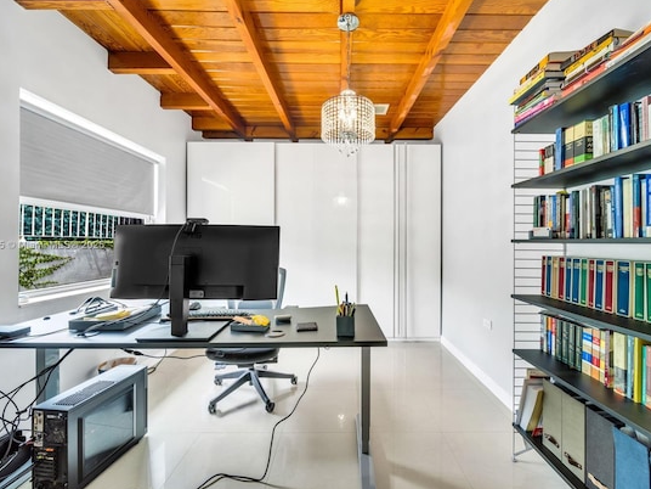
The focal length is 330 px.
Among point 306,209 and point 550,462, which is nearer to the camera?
point 550,462

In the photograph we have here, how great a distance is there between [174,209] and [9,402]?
2433mm

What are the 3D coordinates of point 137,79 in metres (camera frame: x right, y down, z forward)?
(-1.78, -1.58, 3.25)

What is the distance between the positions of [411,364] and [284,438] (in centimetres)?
171

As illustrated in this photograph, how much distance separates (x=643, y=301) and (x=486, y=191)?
70.5 inches

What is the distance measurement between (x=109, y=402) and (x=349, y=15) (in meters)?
2.75

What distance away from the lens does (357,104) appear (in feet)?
8.09

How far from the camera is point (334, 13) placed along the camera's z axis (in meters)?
2.25

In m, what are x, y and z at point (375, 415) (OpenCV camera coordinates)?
(0.38, 1.25, 2.40)

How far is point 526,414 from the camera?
5.87ft

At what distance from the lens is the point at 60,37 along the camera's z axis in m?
2.38

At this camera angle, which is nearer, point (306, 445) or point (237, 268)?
point (237, 268)

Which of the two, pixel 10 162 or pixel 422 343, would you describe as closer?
pixel 10 162

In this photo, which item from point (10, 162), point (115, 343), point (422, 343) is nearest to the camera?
point (115, 343)

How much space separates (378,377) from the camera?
10.1 ft

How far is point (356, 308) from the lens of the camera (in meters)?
2.16

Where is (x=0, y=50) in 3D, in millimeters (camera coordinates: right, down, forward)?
(-1840, -1102, 1963)

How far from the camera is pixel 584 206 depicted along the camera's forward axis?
148 cm

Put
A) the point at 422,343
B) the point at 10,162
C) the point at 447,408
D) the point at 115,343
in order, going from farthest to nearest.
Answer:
the point at 422,343 > the point at 447,408 > the point at 10,162 > the point at 115,343

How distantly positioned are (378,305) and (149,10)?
11.6 ft

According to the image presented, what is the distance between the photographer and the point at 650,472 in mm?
1111

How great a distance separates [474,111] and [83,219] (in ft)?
11.8

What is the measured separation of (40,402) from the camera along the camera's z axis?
74.6 inches
